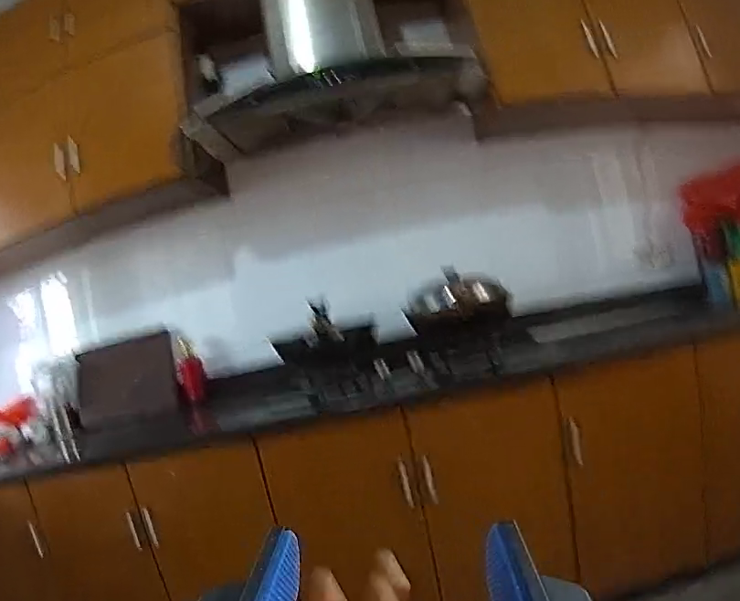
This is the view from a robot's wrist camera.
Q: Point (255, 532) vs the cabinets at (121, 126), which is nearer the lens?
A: Point (255, 532)
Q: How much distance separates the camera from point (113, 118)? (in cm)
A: About 163 cm
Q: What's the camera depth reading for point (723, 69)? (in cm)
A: About 154 cm
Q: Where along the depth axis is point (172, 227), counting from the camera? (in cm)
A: About 201 cm
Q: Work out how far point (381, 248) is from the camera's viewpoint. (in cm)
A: About 196 cm
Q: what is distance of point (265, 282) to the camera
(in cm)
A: About 198 cm
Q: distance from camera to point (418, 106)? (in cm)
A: About 184 cm
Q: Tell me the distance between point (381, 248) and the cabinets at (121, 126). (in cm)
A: About 97 cm
